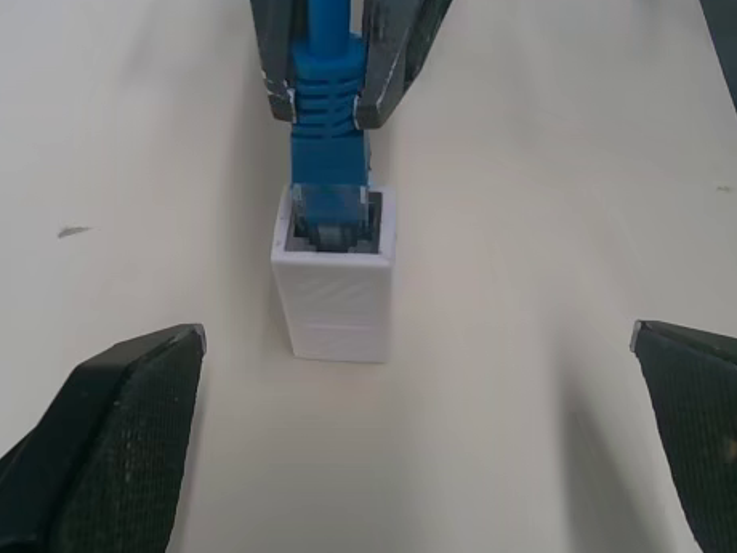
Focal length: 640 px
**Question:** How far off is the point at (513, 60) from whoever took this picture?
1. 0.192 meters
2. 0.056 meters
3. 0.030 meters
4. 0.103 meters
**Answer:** 1

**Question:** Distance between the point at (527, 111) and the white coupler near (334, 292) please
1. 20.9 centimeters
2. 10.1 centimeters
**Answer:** 2

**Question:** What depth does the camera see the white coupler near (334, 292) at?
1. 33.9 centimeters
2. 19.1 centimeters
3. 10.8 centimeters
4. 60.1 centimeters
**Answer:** 3

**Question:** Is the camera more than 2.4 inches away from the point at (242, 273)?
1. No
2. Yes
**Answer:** 2

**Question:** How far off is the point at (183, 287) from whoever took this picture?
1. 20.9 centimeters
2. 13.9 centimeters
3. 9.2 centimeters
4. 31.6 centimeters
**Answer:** 2

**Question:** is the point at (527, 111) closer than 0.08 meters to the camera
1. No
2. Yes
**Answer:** 1

